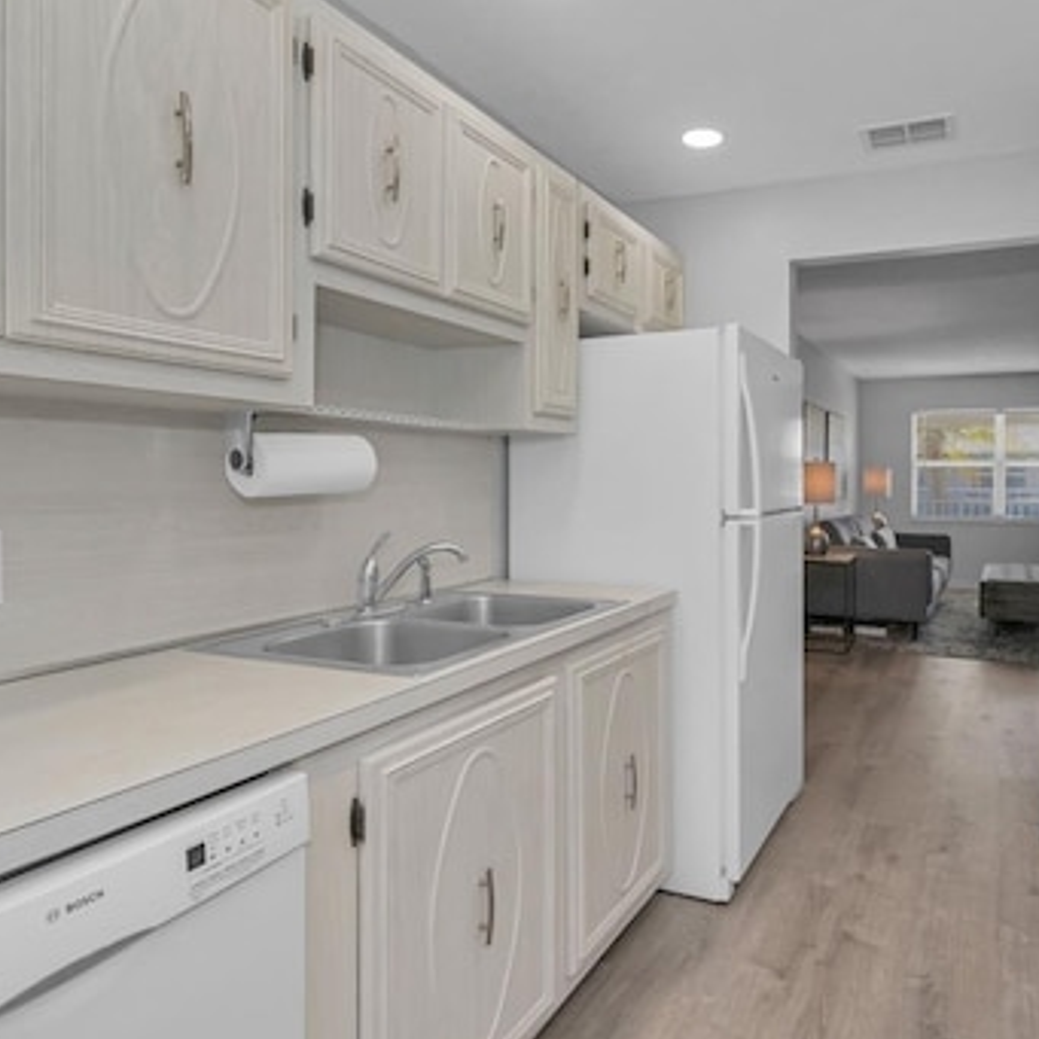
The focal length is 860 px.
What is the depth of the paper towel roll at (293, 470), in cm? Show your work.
Edges: (224, 466), (379, 466)
Actual size ≈ 33.3 cm
Apparent size = 379 - 224 = 155 px
Distance from the camera = focal length * actual size / apparent size = 860 * 33.3 / 155 = 184.8 cm
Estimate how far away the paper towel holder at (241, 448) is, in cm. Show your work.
Edges: (248, 410), (246, 477)
Actual size ≈ 14.0 cm
Apparent size = sqrt((248 - 246)^2 + (477 - 410)^2) = 67 px
Distance from the camera = focal length * actual size / apparent size = 860 * 14.0 / 67 = 179.7 cm
